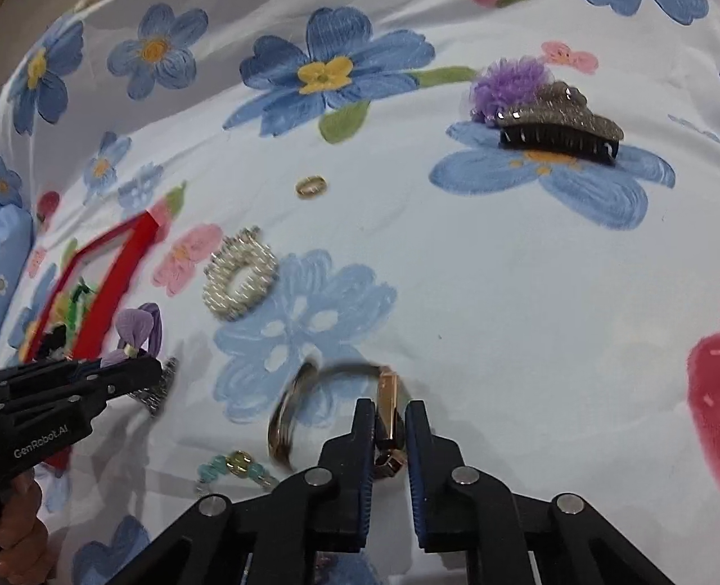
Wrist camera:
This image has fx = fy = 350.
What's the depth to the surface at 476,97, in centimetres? 25.4
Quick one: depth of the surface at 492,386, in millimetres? 128
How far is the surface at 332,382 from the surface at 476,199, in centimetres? 13.2
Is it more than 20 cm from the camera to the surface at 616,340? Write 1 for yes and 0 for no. 0
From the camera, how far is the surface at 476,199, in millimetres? 192
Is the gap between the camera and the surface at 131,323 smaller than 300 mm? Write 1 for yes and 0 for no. 1
